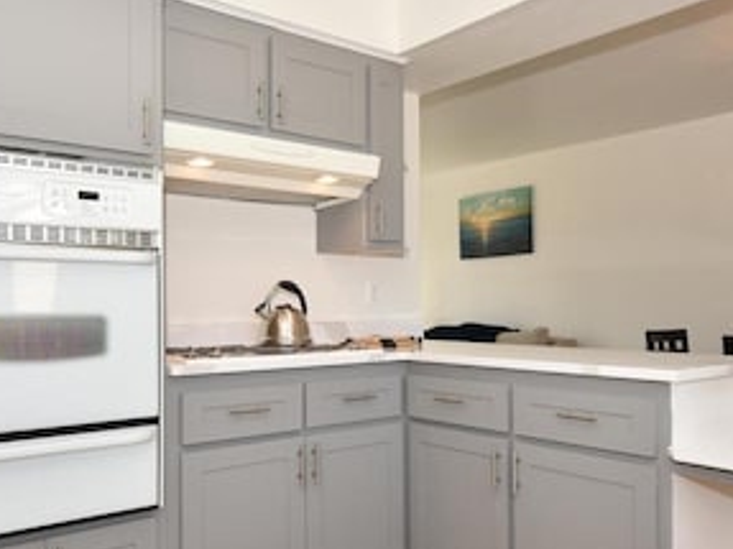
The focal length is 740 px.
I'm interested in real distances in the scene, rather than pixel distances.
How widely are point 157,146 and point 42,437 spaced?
93 centimetres

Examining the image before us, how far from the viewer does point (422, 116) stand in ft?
18.9

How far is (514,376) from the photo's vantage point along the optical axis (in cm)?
251

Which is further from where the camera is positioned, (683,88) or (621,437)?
(683,88)

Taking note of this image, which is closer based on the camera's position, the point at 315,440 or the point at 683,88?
the point at 315,440

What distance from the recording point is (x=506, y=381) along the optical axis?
100 inches

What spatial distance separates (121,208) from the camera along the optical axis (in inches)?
89.5

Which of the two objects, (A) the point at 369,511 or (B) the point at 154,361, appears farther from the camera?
(A) the point at 369,511

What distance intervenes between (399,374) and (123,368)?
1114 mm

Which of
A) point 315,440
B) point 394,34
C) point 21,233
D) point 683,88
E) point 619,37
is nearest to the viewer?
point 21,233

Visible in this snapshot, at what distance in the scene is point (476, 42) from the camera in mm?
3109

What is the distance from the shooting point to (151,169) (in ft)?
7.82

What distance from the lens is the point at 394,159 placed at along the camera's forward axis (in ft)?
10.9

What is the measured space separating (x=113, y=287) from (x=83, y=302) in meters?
0.10

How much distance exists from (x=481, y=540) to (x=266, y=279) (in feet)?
4.65

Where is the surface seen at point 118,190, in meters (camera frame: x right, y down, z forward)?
(-0.73, -0.25, 2.27)

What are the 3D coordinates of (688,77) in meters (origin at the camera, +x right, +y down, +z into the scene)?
(2.04, -1.24, 4.57)

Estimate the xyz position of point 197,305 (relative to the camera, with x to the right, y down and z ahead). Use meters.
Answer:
(-0.68, 0.13, 3.06)

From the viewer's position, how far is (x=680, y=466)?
79.7 inches

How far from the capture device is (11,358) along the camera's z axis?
209 centimetres

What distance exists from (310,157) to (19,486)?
150 cm

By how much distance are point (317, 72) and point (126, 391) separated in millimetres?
1522

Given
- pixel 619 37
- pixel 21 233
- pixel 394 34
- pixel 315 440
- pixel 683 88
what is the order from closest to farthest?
1. pixel 21 233
2. pixel 315 440
3. pixel 394 34
4. pixel 619 37
5. pixel 683 88
